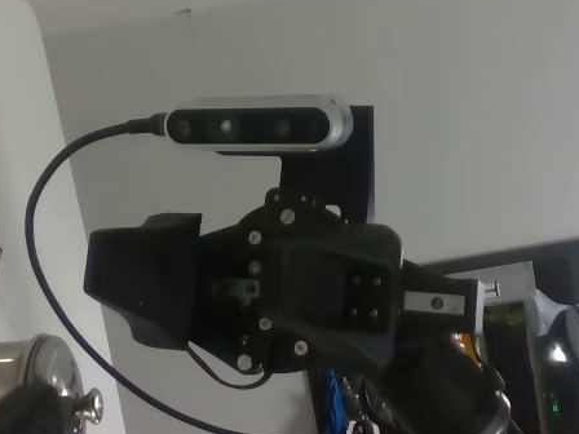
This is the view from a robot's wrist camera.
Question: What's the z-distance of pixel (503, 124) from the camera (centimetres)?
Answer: 86.7 cm

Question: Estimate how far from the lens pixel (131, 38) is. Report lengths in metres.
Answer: 0.829 m

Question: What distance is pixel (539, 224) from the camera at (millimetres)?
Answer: 889 mm

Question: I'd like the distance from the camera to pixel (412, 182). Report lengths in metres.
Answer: 0.874 m

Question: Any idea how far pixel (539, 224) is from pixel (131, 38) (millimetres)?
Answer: 494 mm

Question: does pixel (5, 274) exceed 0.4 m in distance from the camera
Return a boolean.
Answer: true

